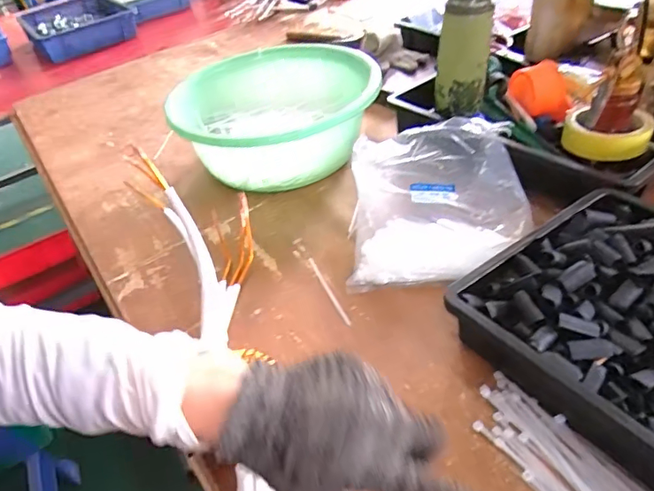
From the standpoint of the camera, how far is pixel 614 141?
2.086 feet

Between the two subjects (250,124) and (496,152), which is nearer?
(496,152)

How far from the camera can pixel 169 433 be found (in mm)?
291

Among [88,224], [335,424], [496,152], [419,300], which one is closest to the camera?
[335,424]

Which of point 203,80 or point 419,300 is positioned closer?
point 419,300

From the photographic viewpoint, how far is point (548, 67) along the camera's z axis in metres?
0.766

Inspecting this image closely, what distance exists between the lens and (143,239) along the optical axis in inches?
26.27

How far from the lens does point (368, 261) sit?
56.4cm

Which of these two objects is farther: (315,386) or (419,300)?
(419,300)

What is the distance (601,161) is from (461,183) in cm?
18.9

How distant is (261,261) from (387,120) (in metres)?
0.373

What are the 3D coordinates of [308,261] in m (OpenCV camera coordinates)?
(-0.023, 0.020, 0.603)

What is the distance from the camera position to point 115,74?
3.805 feet

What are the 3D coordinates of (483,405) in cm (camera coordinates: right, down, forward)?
(13.5, 13.8, 44.0)

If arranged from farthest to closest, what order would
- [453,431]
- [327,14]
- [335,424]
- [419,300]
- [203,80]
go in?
[327,14]
[203,80]
[419,300]
[453,431]
[335,424]

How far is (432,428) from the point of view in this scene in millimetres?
289

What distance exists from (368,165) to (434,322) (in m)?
0.232

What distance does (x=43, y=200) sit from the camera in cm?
210.2

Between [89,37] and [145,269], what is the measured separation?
3.528ft

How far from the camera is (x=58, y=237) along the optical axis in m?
1.667

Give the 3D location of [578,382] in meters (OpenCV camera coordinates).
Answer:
(0.188, 0.103, 0.387)

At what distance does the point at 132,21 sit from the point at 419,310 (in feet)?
4.117

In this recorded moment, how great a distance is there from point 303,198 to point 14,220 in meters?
1.960
